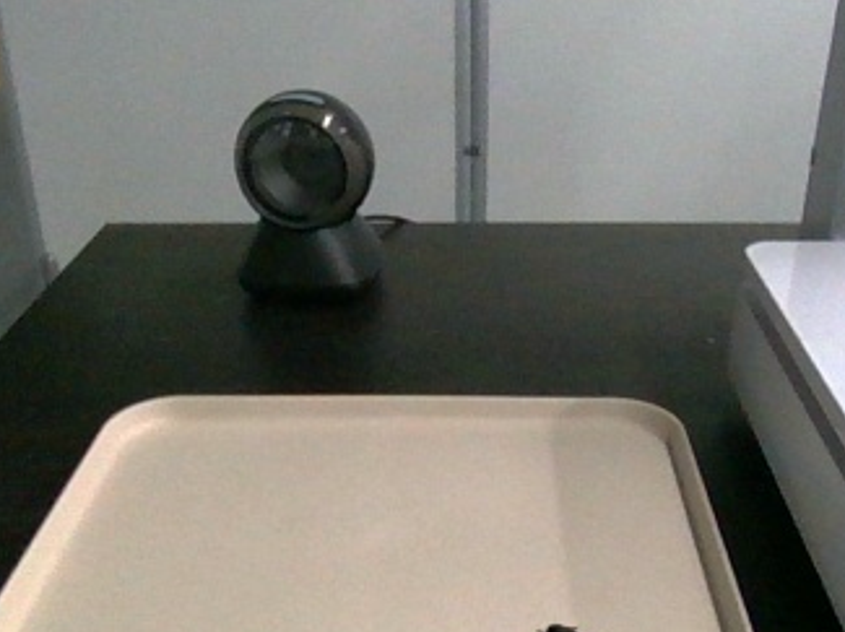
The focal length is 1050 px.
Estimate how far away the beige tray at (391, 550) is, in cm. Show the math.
Actual size: about 30.5 cm
Edges: (27, 550), (721, 550)
Size in the image = 721 - 27 = 694 px
Depth = focal length * actual size / size in the image = 1050 * 30.5 / 694 = 46.1 cm
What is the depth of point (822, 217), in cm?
67.8
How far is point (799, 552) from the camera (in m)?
0.472
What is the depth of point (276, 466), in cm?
54.0
